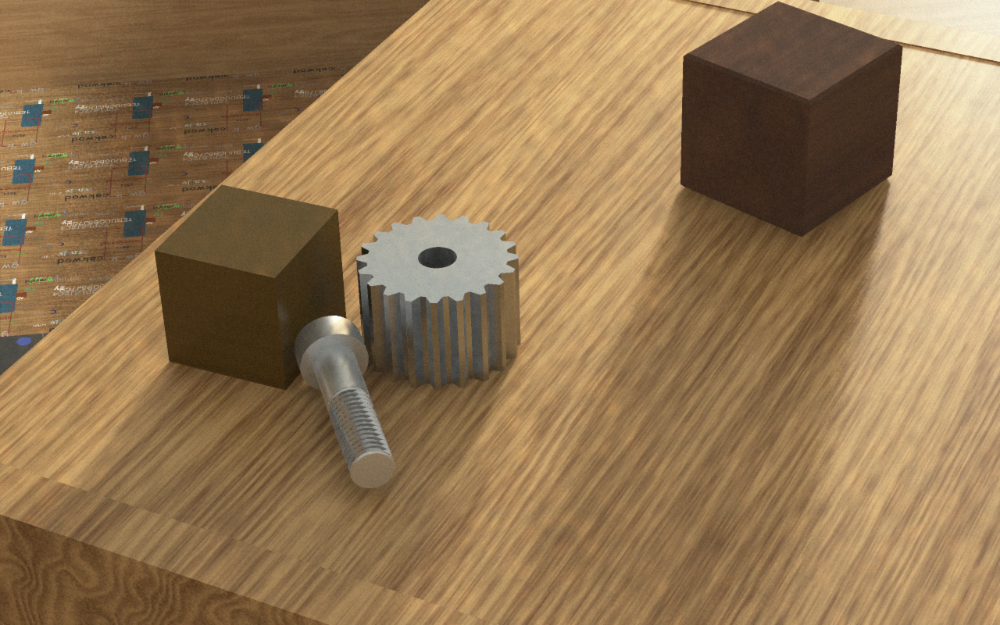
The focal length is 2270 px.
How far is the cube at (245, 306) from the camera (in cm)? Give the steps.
Actual span: about 4.2 cm
Edge pixels: (230, 376), (269, 195)
Span in the image = sqrt((269 - 230)^2 + (376 - 195)^2) = 185 px
Depth = focal length * actual span / span in the image = 2270 * 4.2 / 185 = 51.5 cm
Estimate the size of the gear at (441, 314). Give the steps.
Actual span: about 4.0 cm
Edge pixels: (434, 218), (446, 383)
Span in the image = sqrt((446 - 434)^2 + (383 - 218)^2) = 165 px
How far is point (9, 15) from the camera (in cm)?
324.6
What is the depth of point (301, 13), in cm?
329.0
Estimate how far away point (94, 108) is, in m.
3.258
